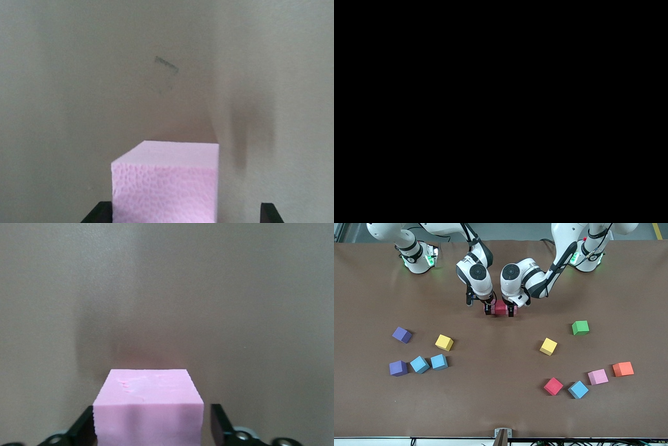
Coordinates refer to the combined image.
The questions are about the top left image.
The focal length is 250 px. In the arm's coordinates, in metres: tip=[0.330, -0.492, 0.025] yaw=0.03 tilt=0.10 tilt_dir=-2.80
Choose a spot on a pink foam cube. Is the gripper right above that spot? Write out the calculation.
Pink foam cube: pixel (166, 210)
Where the gripper would land: (186, 216)
Gap right in the image ≈ -0.006 m
Gap up in the image ≈ 0.019 m
Image right, in the arm's axes = (cos(yaw), sin(yaw)) = (cos(0.03), sin(0.03)) = (1.000, 0.030)
Image up, in the arm's axes = (-sin(yaw), cos(yaw)) = (-0.030, 1.000)
Move = gap right × image right + gap up × image up = -0.006 × (1.000, 0.030) + 0.019 × (-0.030, 1.000) = (-0.007, 0.019) m
Target = tip + move = (0.330, -0.492) + (-0.007, 0.019) = (0.323, -0.473) m
Length of the move = √((-0.007)² + 0.019²) = 0.02025 m
Lined up (within 0.02 m)? 0.02025 ≥ 0.02, so no
